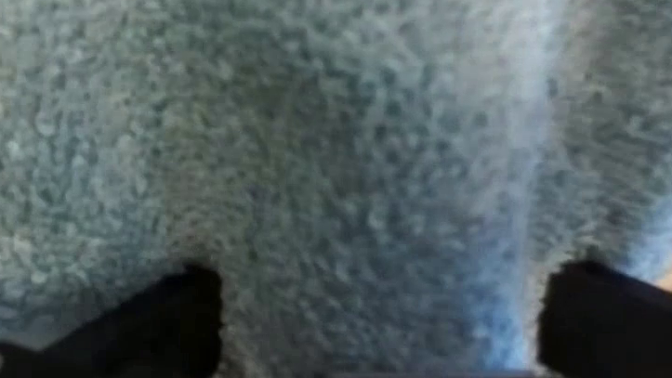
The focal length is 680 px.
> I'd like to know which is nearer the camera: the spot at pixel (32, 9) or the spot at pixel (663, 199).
the spot at pixel (32, 9)
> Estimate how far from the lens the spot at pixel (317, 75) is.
about 11.8 cm
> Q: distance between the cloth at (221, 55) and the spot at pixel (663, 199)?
about 8.9 cm
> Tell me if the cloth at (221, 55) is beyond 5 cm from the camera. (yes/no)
yes
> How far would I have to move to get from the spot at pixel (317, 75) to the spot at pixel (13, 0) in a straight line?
about 5.2 cm
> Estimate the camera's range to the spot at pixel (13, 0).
about 10.5 cm
